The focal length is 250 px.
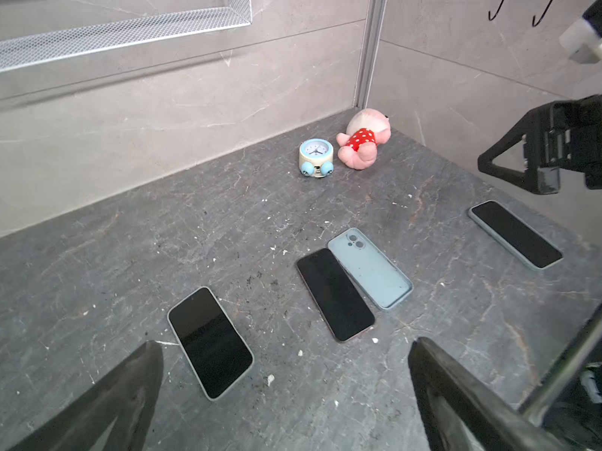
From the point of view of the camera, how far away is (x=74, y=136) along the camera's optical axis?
488 millimetres

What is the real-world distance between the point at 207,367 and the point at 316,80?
73.1 cm

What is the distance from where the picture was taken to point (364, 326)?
39.4 cm

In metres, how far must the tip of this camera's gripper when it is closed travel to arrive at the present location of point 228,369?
0.303

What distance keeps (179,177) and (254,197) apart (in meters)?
0.213

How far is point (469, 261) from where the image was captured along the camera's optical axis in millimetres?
479

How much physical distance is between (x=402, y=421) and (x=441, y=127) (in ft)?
2.182

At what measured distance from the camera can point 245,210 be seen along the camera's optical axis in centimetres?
55.1

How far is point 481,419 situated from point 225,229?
0.492 m

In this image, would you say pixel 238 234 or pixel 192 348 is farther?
pixel 238 234

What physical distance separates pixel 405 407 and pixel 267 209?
15.24 inches

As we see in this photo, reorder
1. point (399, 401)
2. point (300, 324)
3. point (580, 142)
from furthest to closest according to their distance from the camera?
point (300, 324) > point (399, 401) > point (580, 142)

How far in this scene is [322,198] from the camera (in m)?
0.576

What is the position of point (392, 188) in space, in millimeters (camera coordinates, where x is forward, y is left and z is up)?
(600, -212, 82)

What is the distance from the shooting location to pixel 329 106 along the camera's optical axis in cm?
83.2

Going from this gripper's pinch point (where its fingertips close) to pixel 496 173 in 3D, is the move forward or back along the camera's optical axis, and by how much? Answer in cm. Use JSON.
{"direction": "forward", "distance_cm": 17.0}

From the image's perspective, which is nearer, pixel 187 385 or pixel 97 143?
pixel 187 385

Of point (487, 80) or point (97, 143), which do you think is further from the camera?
point (487, 80)

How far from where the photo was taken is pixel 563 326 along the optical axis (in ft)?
1.341

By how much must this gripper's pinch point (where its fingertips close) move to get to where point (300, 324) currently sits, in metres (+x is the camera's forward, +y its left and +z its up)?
(0.304, -0.003, -0.097)

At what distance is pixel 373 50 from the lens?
76.8 centimetres

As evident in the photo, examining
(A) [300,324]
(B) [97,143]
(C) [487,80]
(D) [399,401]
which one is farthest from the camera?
(C) [487,80]

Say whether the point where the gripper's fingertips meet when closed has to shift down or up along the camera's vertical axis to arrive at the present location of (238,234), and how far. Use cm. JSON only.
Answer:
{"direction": "up", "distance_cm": 3.0}

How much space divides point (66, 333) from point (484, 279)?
68.6 cm

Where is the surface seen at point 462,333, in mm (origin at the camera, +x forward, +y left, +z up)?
(399, -240, -150)

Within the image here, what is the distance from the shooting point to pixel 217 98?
60.9 cm

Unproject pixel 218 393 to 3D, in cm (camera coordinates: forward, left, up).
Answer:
(33.1, 10.8, -20.3)
